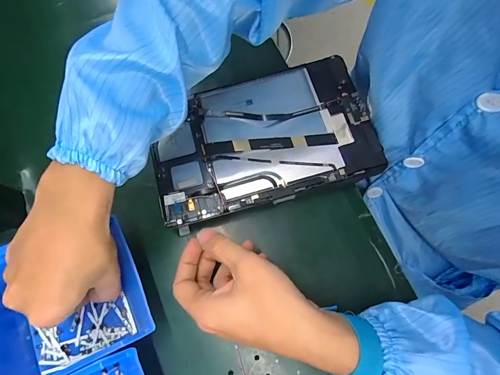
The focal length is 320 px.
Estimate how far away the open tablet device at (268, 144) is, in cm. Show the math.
Edges: (155, 176), (366, 108)
Real size ≈ 24.6 cm
Size in pixels = √((366 − 155)² + (176 − 108)²) = 222 px
Distance = focal length × real size / size in pixels = 320 × 24.6 / 222 = 35.5 cm
